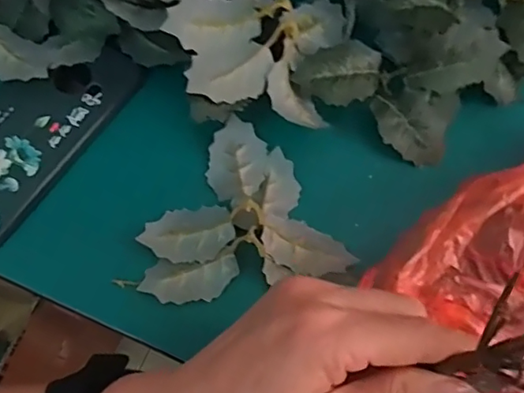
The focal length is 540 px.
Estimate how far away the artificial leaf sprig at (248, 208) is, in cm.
33.6
